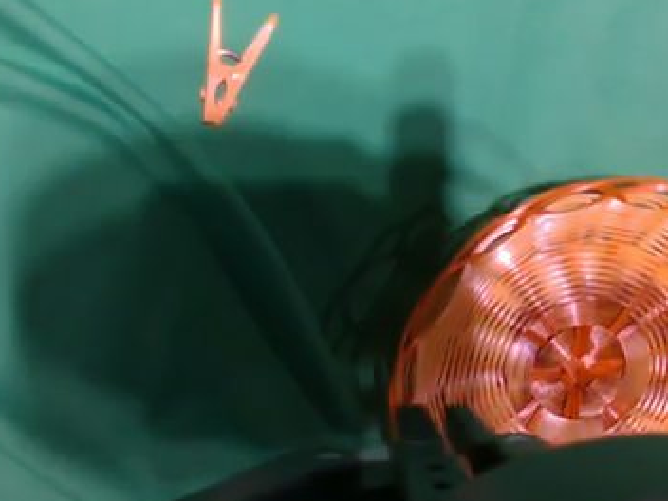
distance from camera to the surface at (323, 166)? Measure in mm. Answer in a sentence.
The camera is 407 mm from the surface at (323, 166).

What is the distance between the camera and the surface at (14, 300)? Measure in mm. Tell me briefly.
Around 397 mm.

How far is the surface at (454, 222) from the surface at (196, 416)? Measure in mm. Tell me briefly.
About 162 mm, straight-line.

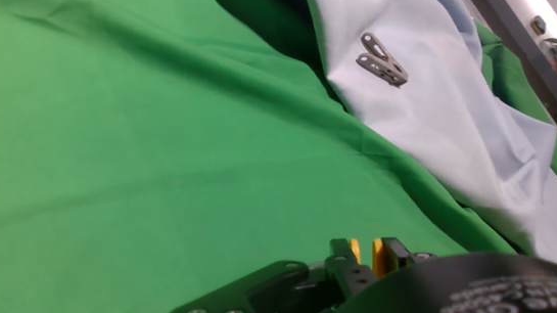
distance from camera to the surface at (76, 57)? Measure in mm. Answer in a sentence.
The camera is 240 mm from the surface at (76, 57).

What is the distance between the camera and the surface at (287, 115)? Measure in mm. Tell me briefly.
Around 321 mm.

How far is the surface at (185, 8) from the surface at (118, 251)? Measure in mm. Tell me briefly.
About 180 mm, straight-line.

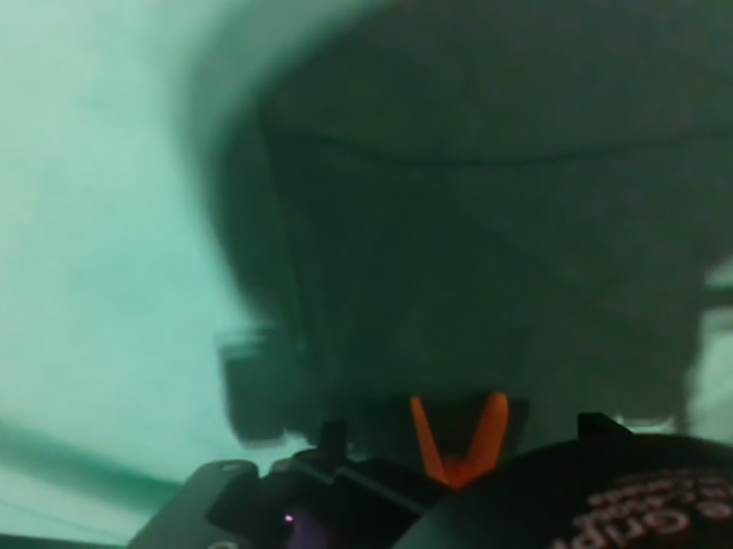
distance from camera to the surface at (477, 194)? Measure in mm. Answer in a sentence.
The camera is 202 mm from the surface at (477, 194).

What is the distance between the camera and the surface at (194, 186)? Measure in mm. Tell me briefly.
Around 195 mm.

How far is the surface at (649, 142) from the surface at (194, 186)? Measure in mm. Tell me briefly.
About 130 mm, straight-line.

